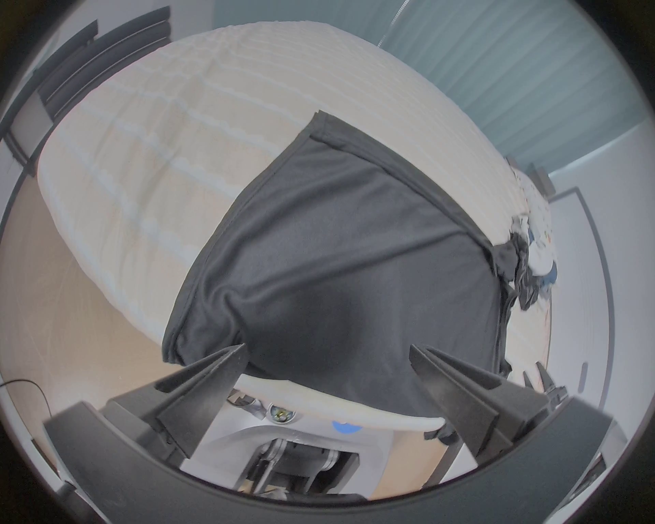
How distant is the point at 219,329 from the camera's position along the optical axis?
130 mm

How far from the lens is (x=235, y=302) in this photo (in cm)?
14.3

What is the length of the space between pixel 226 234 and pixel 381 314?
0.591 feet

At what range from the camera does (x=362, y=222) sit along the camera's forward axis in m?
0.203

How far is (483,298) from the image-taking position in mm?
272

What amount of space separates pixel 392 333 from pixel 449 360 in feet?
0.417

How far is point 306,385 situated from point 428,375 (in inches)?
4.69

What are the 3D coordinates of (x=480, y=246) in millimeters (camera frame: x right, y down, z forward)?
(322, -31, 298)

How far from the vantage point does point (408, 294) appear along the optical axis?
20.6 cm

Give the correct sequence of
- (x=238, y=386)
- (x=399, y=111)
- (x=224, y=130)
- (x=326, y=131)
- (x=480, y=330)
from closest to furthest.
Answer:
(x=238, y=386), (x=224, y=130), (x=326, y=131), (x=480, y=330), (x=399, y=111)

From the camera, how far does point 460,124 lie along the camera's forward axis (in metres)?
0.525

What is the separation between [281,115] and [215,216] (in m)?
0.184

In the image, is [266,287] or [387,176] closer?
[266,287]

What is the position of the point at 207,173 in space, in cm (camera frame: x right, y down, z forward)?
(-13.1, -9.7, 15.9)

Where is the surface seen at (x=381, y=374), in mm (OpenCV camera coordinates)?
(59, 122, 168)

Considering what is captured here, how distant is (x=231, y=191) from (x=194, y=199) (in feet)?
0.128

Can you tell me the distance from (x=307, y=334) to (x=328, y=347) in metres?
0.024

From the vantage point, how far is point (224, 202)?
0.160 metres

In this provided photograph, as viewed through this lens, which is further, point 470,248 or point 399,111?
point 399,111

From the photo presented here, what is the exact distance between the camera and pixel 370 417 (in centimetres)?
16.4

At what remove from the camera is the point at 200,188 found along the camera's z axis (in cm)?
15.4

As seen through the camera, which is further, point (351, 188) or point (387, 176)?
point (387, 176)

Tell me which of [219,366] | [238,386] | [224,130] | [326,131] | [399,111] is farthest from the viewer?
[399,111]
